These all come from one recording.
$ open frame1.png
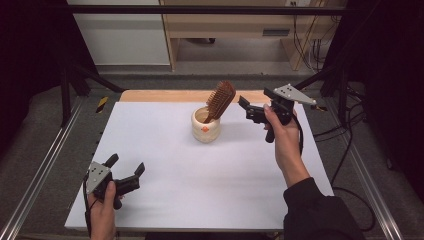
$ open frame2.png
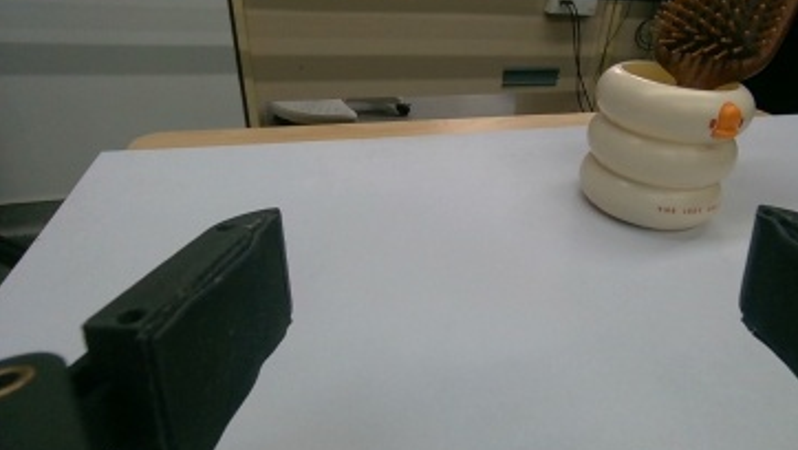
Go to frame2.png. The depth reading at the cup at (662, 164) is 0.31 meters.
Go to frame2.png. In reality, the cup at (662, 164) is 0.10 meters wide.
